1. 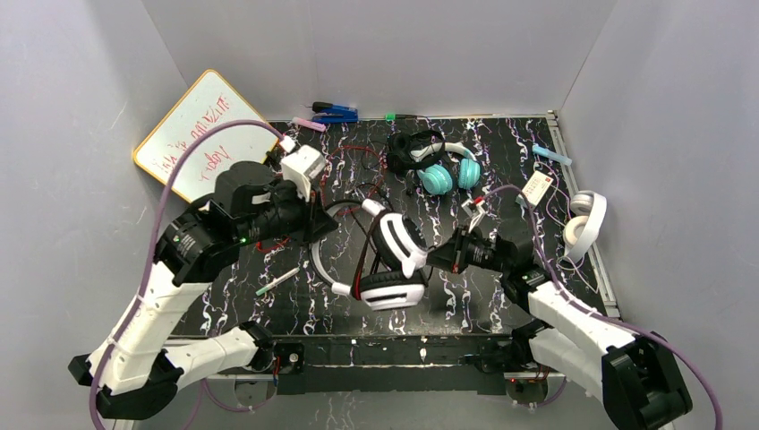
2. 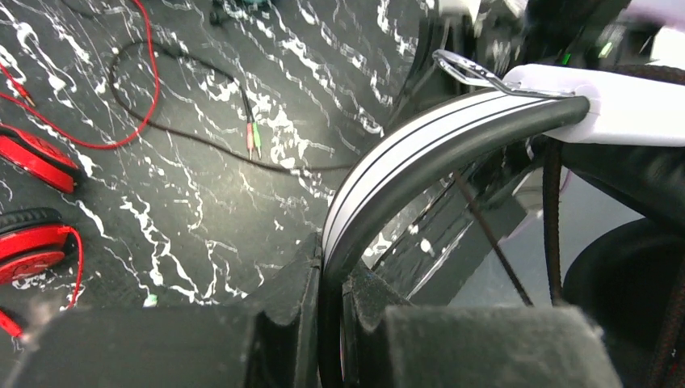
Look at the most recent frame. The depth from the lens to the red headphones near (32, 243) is 34 centimetres.
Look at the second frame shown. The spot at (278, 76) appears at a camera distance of 51 centimetres.
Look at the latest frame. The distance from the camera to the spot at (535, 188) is 60 centimetres.
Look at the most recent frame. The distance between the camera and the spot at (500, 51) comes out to 34 centimetres.
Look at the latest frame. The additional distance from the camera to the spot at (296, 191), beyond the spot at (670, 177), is 39 centimetres.
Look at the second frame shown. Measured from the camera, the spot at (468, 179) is 56 centimetres away.
